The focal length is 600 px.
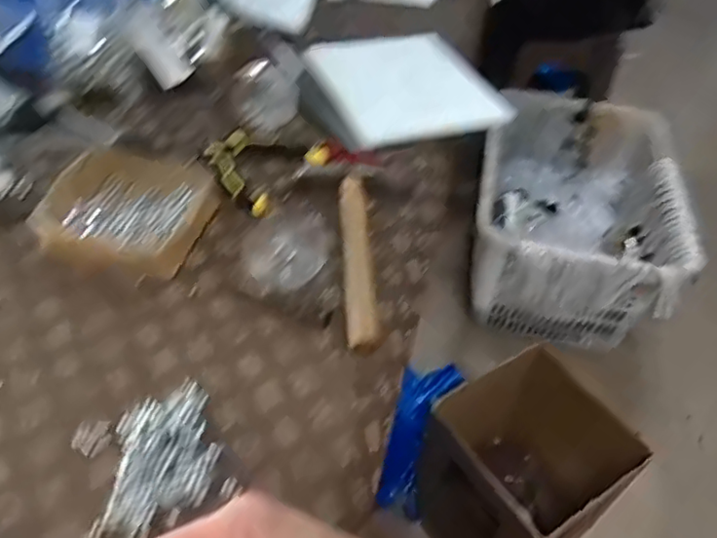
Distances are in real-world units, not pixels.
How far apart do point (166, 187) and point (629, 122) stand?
1382 mm

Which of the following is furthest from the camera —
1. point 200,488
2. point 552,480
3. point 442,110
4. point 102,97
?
point 552,480

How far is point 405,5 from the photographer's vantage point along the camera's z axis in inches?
40.18

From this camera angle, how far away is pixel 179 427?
44.4 centimetres

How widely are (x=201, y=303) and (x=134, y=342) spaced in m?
0.063

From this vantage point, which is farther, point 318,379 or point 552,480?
point 552,480

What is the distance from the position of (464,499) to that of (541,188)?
102.3 cm

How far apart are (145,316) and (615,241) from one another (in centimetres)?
134.3

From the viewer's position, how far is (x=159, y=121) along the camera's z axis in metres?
0.704

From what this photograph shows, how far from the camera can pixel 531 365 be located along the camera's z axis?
3.514 feet

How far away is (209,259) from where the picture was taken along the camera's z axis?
0.561m

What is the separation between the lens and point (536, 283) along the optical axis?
1.309 metres

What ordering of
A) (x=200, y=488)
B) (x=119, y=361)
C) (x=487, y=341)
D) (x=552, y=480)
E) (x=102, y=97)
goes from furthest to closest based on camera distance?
(x=487, y=341)
(x=552, y=480)
(x=102, y=97)
(x=119, y=361)
(x=200, y=488)

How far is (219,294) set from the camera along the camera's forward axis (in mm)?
530

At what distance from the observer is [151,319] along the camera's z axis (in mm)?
514

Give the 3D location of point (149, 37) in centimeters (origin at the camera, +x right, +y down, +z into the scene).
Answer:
(-25.4, -28.1, 73.0)

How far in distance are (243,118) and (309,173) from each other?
0.160 m

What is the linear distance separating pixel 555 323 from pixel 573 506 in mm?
426

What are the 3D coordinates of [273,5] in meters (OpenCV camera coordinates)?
(-0.129, -0.399, 0.911)

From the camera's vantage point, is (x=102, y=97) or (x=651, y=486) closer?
(x=102, y=97)

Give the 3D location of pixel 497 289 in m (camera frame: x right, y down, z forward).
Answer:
(0.313, 0.047, 1.357)

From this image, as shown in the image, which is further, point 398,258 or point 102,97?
point 102,97

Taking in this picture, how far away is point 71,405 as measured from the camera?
45.8 centimetres
